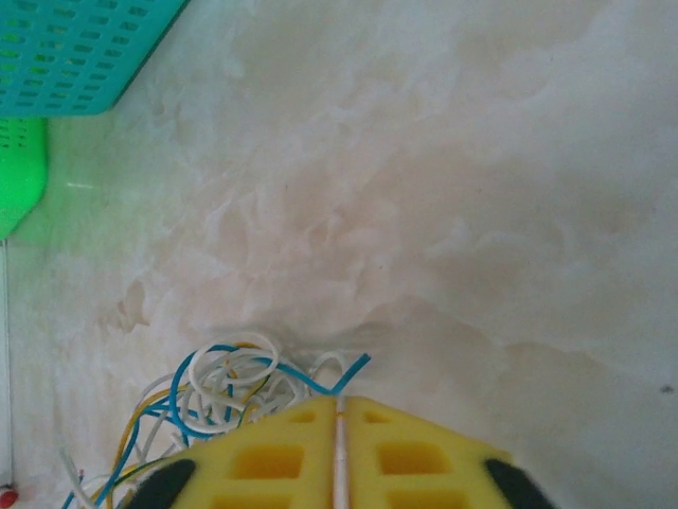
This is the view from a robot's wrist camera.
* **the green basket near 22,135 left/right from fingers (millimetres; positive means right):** -262
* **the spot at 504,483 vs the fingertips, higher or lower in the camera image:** lower
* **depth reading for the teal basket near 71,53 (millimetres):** 194
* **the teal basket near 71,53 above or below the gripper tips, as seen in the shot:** above
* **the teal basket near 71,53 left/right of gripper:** left
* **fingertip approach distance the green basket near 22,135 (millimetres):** 284
